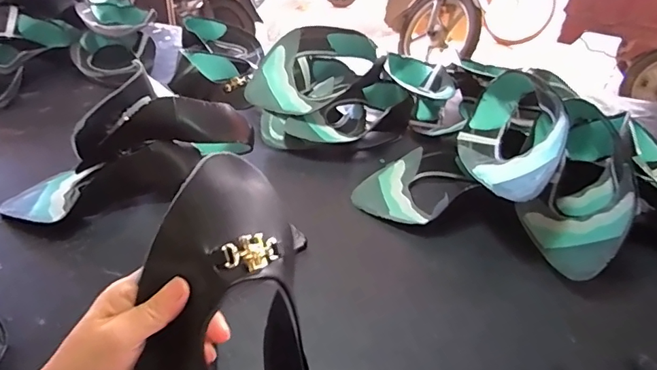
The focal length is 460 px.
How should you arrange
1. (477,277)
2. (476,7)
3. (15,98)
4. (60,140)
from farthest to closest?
(476,7)
(15,98)
(60,140)
(477,277)

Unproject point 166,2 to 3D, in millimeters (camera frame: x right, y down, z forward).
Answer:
(-808, -910, 2306)

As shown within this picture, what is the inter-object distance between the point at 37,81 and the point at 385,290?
851mm

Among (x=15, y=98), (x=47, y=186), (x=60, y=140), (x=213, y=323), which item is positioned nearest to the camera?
(x=213, y=323)

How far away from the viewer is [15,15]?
3.041ft

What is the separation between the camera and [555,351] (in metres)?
0.505

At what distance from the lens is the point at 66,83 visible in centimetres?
96.7

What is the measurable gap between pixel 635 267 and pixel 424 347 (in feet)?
1.182

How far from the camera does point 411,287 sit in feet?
1.783

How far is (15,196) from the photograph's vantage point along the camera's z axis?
640 millimetres

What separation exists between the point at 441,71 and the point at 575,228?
1.392 feet

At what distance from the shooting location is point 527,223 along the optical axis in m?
0.657

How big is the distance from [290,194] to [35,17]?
68.9cm

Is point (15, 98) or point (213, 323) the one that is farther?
point (15, 98)

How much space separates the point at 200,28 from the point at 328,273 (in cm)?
82.9

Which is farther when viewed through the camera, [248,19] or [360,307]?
[248,19]

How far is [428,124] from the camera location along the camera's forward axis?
89.2cm

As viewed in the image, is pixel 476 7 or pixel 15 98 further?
pixel 476 7

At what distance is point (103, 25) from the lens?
1046mm

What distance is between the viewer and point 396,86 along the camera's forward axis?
34.06 inches

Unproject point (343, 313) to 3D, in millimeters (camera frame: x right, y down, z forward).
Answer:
(16, 145, 520)

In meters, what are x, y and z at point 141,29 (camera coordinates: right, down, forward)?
(-0.423, -0.351, 1.045)

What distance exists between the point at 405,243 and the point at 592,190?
27.0 cm
